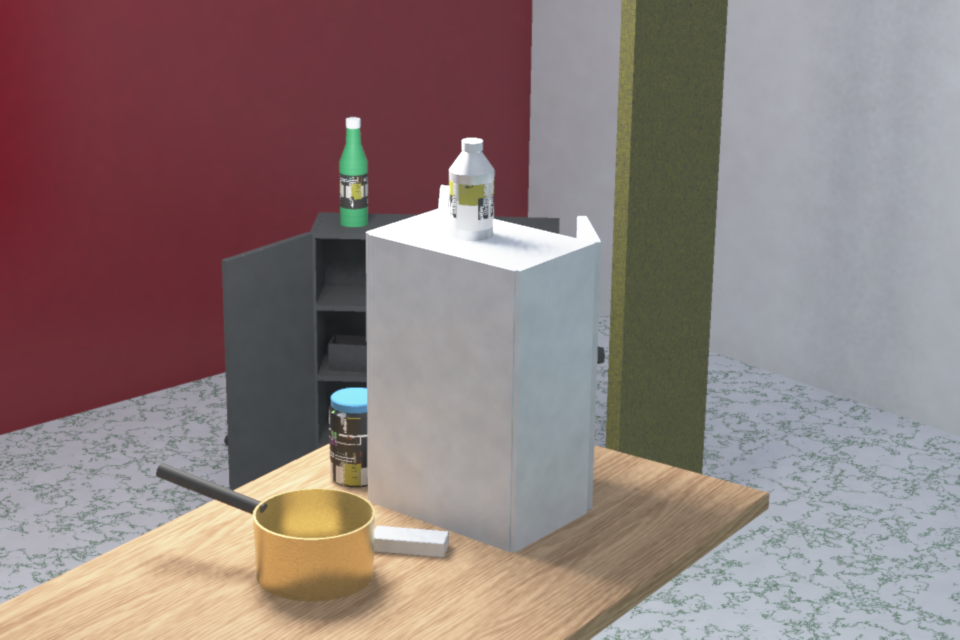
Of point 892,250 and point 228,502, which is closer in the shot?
point 228,502

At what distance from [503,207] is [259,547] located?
3.68 m

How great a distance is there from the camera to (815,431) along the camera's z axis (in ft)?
17.28

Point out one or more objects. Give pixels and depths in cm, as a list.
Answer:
- pot (301, 518): 277.9 cm
- bottle (471, 194): 276.8 cm

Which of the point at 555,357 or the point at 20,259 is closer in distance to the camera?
the point at 555,357

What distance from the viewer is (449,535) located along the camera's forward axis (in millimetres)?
2849

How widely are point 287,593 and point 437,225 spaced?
1.953 ft

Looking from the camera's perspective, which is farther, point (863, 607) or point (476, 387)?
point (863, 607)

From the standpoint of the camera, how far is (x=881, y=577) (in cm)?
443.2

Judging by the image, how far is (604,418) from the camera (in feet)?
17.51

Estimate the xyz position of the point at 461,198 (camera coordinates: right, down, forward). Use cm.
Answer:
(-2.7, -17.5, 277.4)

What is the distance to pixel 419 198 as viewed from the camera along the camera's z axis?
19.667 feet

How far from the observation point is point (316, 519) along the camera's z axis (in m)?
2.78

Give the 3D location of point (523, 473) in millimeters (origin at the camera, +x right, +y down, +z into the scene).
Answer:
(63, 221, 2771)

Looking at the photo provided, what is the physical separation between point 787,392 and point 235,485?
6.669 ft

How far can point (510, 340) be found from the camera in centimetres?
269.5

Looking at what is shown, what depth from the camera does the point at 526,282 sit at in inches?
105.31

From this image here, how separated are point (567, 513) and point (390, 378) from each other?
334 mm
